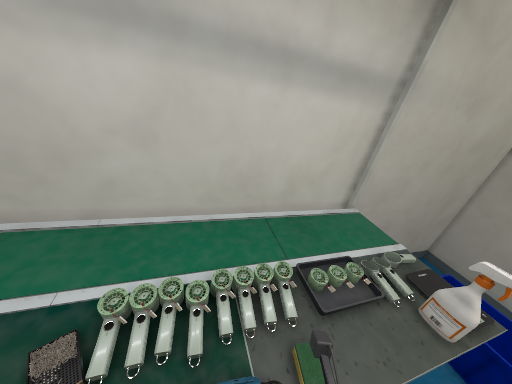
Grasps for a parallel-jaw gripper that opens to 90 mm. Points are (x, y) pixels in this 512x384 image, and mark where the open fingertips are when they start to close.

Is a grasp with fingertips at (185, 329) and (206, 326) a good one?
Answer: Yes

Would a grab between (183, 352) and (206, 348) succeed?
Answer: No

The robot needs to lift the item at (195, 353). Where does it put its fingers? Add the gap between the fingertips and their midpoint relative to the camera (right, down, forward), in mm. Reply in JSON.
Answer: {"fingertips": [[182, 330], [209, 324]], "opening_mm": 65, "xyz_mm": [-153, 347, 488]}

